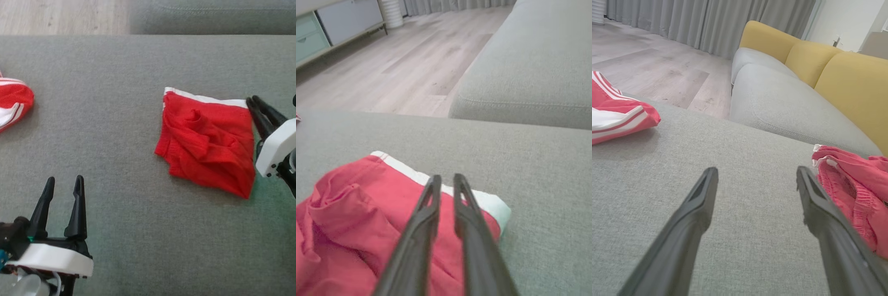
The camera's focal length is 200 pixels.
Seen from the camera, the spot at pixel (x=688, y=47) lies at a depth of 3.25 m.
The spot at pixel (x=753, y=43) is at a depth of 2.62 m.
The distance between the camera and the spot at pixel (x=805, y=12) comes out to 3.16 m.
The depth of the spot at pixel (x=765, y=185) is 0.26 m.
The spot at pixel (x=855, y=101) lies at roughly 1.04 m from the camera.
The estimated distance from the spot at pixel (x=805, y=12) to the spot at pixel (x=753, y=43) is 1.30 m.
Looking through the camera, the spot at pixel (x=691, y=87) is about 1.68 m away.
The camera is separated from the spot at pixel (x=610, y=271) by 0.14 m.
